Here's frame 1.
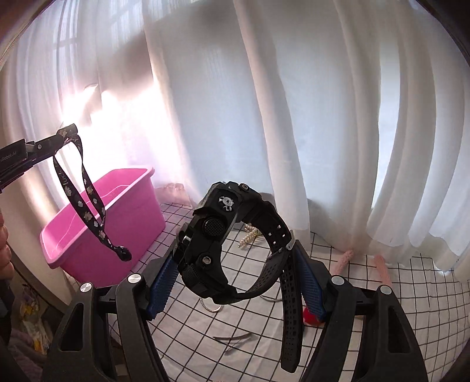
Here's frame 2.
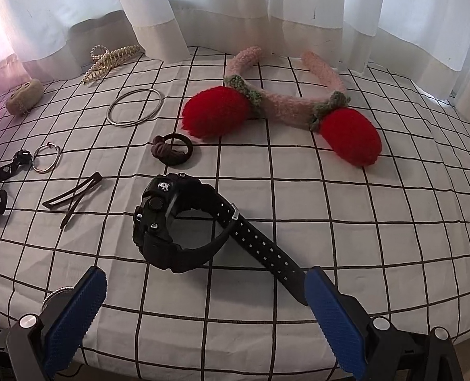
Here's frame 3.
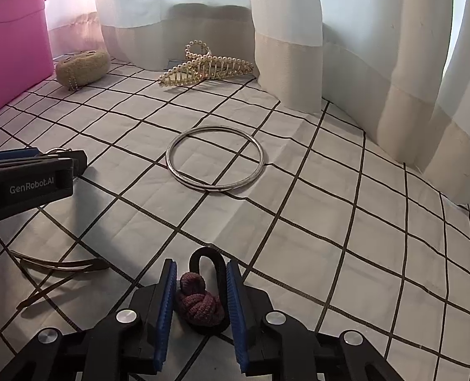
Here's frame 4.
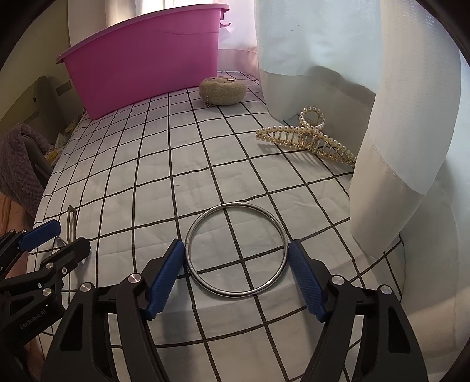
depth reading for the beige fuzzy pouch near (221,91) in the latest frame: 22.1 cm
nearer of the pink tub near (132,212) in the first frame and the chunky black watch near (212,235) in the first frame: The chunky black watch
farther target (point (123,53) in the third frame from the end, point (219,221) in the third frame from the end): Point (123,53) in the third frame from the end
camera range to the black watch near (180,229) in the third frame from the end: 18.3 cm
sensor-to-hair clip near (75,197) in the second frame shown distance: 19.9 cm
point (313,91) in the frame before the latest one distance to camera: 21.8 cm
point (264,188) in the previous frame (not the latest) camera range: 16.4 cm
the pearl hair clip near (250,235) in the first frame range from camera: 40.3 cm
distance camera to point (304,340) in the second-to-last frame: 6.4 cm
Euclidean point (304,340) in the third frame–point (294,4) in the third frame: 22.0 cm
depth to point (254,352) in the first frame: 21.4 cm
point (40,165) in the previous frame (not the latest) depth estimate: 8.0 cm
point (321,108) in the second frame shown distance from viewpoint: 21.6 cm
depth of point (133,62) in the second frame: 33.2 cm
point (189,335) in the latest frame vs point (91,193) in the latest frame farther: Point (91,193) in the latest frame
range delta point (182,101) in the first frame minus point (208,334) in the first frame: 4.3 cm
